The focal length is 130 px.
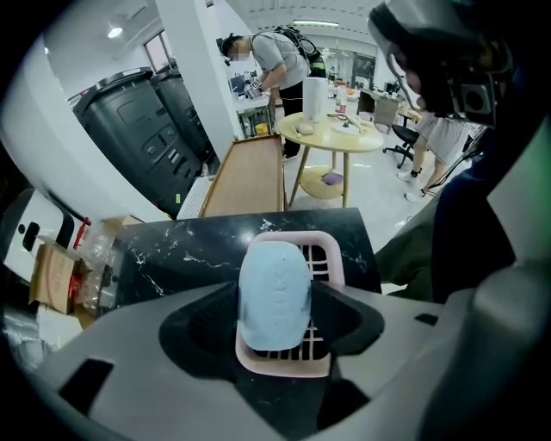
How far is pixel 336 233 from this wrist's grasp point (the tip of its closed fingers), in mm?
75

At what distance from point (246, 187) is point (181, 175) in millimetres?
653

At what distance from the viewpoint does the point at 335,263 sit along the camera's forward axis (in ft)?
0.35

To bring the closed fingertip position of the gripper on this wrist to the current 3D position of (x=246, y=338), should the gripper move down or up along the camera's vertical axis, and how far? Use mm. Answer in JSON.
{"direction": "down", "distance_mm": 32}

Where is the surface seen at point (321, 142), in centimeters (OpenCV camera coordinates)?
(19.5, -32.6, 48.4)

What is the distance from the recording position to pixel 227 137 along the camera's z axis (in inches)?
36.32

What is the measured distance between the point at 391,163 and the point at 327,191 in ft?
4.57

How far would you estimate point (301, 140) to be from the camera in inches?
19.79

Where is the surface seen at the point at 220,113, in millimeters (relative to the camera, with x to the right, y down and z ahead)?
(-396, -779, 750)

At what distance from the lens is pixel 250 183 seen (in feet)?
1.58

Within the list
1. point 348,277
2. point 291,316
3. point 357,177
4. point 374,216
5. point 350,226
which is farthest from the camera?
point 357,177

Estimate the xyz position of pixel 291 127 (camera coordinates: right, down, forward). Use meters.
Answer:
(0.084, -0.477, 0.589)

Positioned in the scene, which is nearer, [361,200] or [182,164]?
[182,164]

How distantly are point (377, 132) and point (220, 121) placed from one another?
1.05 meters

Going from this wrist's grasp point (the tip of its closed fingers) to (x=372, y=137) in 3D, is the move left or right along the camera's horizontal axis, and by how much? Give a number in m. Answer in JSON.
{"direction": "right", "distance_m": 0.473}

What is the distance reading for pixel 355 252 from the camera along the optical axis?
12.2 centimetres

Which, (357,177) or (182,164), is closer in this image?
(182,164)

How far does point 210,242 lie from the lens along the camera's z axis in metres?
0.15

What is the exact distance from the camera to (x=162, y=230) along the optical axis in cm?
17.4

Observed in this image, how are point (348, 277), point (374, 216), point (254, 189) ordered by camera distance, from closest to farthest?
1. point (348, 277)
2. point (254, 189)
3. point (374, 216)

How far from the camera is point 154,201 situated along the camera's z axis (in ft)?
2.06

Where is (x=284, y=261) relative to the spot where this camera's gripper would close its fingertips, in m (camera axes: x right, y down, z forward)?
(-0.001, -0.023, -0.019)

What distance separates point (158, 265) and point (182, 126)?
1342mm

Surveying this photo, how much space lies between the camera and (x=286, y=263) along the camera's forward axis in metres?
0.09

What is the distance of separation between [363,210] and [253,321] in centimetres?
129.6

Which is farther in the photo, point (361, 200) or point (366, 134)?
point (361, 200)

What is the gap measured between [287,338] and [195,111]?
167.9 centimetres
